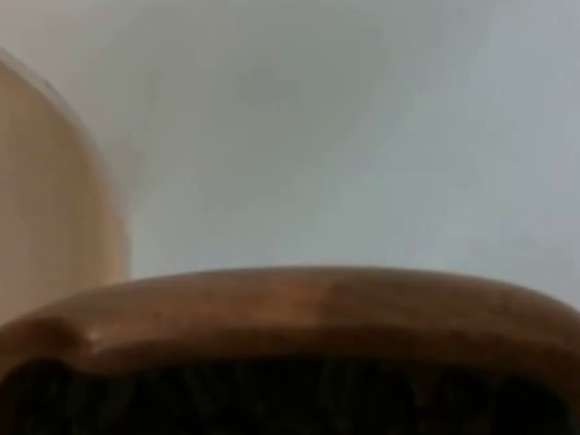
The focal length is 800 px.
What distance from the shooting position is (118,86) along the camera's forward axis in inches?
13.25

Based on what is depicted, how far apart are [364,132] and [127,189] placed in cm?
11.0

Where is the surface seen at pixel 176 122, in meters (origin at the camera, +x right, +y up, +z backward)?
(-0.049, 0.041, -0.343)

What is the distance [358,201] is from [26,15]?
0.162 m

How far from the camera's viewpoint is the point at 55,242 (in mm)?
331

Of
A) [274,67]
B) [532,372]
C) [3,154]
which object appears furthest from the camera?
[274,67]

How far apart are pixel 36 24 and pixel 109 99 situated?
0.041 meters

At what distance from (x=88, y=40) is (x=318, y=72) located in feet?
0.329

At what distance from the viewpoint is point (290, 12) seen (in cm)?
35.6

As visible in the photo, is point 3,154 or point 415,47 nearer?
point 3,154

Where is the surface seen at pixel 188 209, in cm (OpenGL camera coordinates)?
(-4.4, 0.3, -34.5)

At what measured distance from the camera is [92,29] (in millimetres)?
333

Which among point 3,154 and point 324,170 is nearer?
point 3,154

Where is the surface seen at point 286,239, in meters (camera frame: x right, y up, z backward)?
(-0.001, -0.010, -0.357)

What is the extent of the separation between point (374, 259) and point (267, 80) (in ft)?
0.311

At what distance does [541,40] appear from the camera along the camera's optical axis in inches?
15.24

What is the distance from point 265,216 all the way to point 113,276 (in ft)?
0.232

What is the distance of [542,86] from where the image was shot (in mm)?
388

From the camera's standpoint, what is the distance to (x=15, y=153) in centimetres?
32.5

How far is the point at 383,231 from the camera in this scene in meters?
0.369

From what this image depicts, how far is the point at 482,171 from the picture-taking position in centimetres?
38.1

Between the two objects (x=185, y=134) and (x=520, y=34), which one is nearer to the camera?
(x=185, y=134)

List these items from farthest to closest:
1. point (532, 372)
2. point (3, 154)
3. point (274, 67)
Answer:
point (274, 67) > point (3, 154) > point (532, 372)
